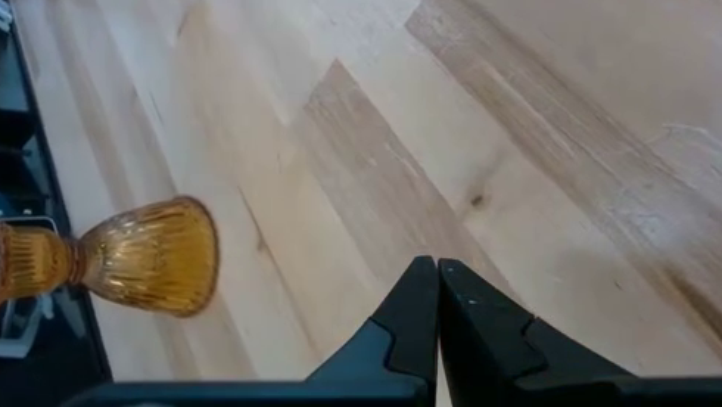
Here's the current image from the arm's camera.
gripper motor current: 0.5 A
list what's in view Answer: An amber ribbed glass piece, a wooden tabletop, black gripper fingers and some dark and pale clutter past the table edge.
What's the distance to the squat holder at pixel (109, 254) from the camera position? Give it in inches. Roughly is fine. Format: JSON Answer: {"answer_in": 10}
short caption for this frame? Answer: Gripper over wooden table with amber glassware
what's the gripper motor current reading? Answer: 0.5 A
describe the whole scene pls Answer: A light wood plank surface fills most of the frame, with black gripper fingers reaching in from the bottom. A ribbed amber glass piece with a narrow waist lies across the view at the left. Past the table edge on the left there's a dark area with some pale items in it.
